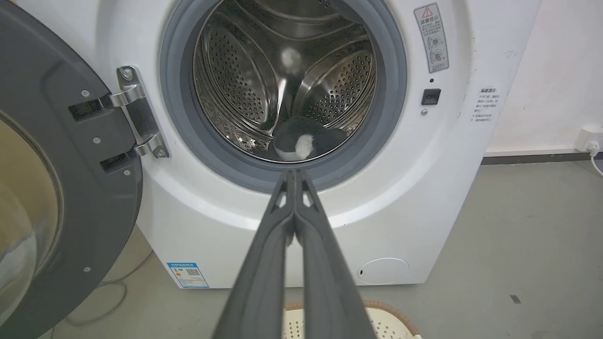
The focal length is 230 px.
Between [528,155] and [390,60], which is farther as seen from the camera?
[528,155]

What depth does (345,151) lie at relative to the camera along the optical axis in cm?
42.0

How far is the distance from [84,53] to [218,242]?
14.59 inches

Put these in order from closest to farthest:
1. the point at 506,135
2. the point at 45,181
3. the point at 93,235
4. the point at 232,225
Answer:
the point at 45,181
the point at 93,235
the point at 232,225
the point at 506,135

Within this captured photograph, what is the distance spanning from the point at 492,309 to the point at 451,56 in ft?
1.94

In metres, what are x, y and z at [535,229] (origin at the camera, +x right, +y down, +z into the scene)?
(0.745, 0.204, 0.685)

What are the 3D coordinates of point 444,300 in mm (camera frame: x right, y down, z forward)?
(354, 330, 541)

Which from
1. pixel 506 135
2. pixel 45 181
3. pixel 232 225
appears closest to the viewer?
pixel 45 181

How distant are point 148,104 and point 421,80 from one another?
384mm

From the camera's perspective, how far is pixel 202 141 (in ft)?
1.21

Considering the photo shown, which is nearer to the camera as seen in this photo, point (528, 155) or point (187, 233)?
point (187, 233)

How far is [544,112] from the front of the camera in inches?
32.93

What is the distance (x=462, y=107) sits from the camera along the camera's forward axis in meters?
0.31

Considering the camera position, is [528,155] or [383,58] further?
[528,155]

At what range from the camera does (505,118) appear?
33.48 inches

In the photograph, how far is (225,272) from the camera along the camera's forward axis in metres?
0.53

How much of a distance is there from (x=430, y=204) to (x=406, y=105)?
190 mm

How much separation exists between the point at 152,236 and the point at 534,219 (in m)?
1.10

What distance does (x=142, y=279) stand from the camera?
2.102 feet

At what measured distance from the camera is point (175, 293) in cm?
60.1

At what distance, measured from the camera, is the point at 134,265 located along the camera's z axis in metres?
0.68

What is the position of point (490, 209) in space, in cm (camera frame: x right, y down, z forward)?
(65.6, 15.4, 76.6)

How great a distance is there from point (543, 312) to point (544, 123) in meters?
0.75
